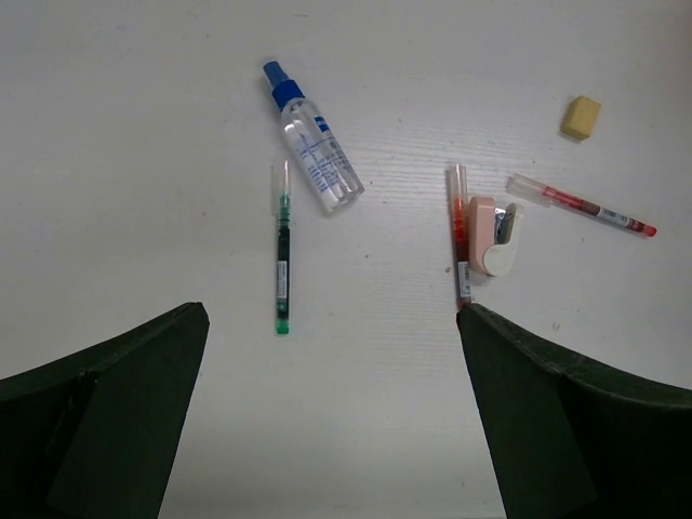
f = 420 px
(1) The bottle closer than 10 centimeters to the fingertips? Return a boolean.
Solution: False
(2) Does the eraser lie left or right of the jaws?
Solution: Right.
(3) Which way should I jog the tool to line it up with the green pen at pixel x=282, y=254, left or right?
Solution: Left.
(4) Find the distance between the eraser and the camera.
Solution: 36.8 centimeters.
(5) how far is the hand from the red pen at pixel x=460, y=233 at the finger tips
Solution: 23.1 centimeters.
